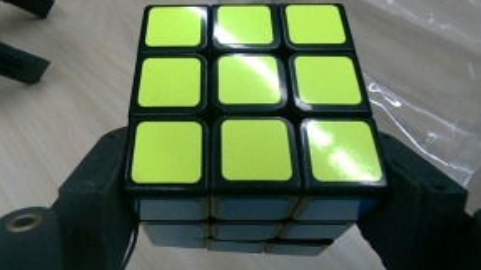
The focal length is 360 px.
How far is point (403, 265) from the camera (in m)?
0.07
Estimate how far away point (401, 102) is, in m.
0.27
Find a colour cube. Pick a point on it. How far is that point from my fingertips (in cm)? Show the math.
Where the fingertips would meet: pixel (241, 147), depth ≈ 11.2 cm
Colour cube: pixel (256, 175), depth ≈ 7.5 cm
Ahead = object depth − fingertip depth = 7.5 − 11.2 = -3.7 cm
Right of the fingertips ≈ 0.0 cm
Down from the fingertips ≈ 0.4 cm
Distance = √(ahead² + right² + down²) = √((-3.7)² + 0.0² + 0.4²) = 3.7 cm
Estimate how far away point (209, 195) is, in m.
0.07
